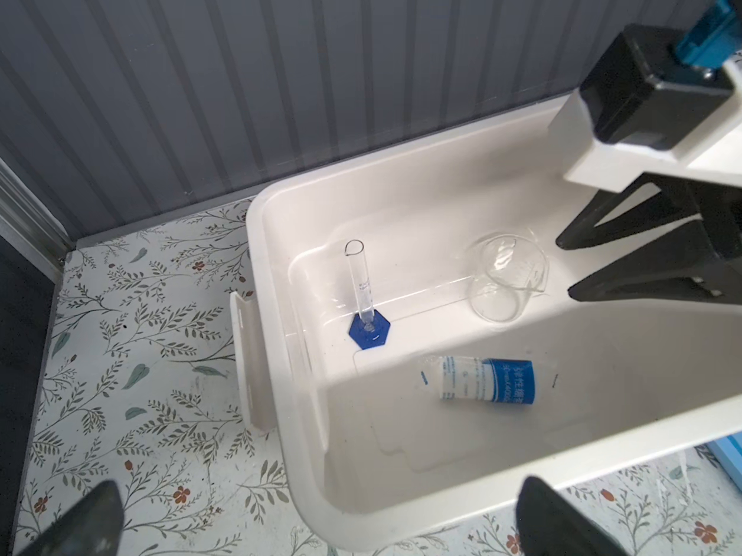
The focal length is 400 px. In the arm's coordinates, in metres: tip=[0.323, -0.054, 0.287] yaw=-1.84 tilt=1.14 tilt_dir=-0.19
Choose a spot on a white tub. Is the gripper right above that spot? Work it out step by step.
White tub: at (673, 374)
Where the gripper would land: (355, 552)
Error right in the image ≈ 0.255 m
Error up in the image ≈ 0.120 m
Image right, in the arm's axes = (cos(yaw), sin(yaw)) = (cos(-1.84), sin(-1.84)) = (-0.266, -0.964)
Image up, in the arm's axes = (-sin(yaw), cos(yaw)) = (0.964, -0.266)
Move = error right · image right + error up · image up = 0.255 · (-0.266, -0.964) + 0.120 · (0.964, -0.266) = (0.048, -0.278) m
Goal = tip + move = (0.323, -0.054) + (0.048, -0.278) = (0.371, -0.332) m
Distance to move = √(0.048² + (-0.278)²) = 0.282 m
Lined up (within 0.02 m)? 0.282 ≥ 0.02, so no
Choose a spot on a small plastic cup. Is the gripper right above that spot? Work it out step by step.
Small plastic cup: at (512, 263)
Where the gripper would land: (355, 552)
Error right in the image ≈ 0.174 m
Error up in the image ≈ 0.257 m
Image right, in the arm's axes = (cos(yaw), sin(yaw)) = (cos(-1.84), sin(-1.84)) = (-0.266, -0.964)
Image up, in the arm's axes = (-sin(yaw), cos(yaw)) = (0.964, -0.266)
Move = error right · image right + error up · image up = 0.174 · (-0.266, -0.964) + 0.257 · (0.964, -0.266) = (0.201, -0.236) m
Goal = tip + move = (0.323, -0.054) + (0.201, -0.236) = (0.524, -0.290) m
Distance to move = √(0.201² + (-0.236)²) = 0.310 m
Lined up (within 0.02 m)? 0.310 ≥ 0.02, so no
